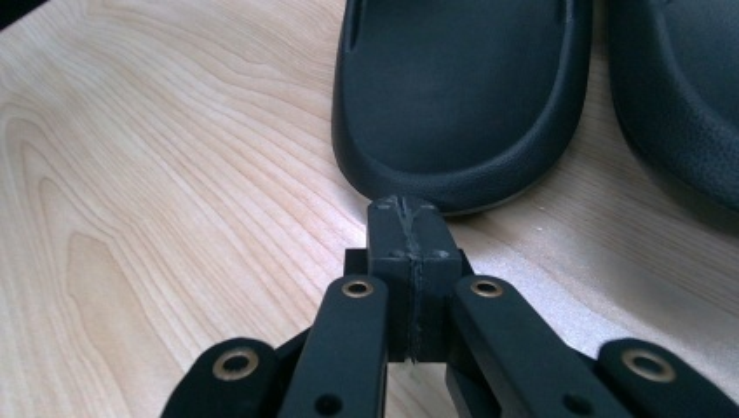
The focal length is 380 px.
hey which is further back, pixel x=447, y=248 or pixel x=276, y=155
pixel x=276, y=155

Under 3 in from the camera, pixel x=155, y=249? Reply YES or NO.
NO

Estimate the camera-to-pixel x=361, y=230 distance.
~5.5 in

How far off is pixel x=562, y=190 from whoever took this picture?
~5.0 in

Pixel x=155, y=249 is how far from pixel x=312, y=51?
~5.1 in

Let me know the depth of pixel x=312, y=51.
~8.2 in

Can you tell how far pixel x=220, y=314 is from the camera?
~5.4 in

